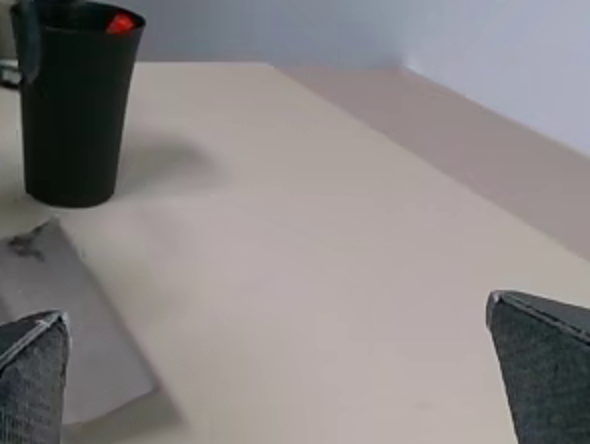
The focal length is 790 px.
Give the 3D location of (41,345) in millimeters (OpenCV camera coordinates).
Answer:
(-29, 14, 86)

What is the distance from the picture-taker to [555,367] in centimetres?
8.6

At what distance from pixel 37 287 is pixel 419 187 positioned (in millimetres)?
356

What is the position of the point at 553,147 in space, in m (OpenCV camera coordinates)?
(0.249, -0.071, 0.811)

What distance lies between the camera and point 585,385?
8.0 centimetres

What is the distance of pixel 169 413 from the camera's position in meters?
0.334

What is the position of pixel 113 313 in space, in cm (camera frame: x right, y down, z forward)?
(-8.6, 4.3, 36.8)

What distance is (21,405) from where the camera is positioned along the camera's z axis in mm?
77

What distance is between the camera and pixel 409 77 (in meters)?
0.961

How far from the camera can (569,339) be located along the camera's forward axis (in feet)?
0.274

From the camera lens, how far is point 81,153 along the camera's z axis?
47.9 cm

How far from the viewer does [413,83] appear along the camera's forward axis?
0.934 metres

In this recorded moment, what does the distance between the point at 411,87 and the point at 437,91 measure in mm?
31

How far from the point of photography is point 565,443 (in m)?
0.083
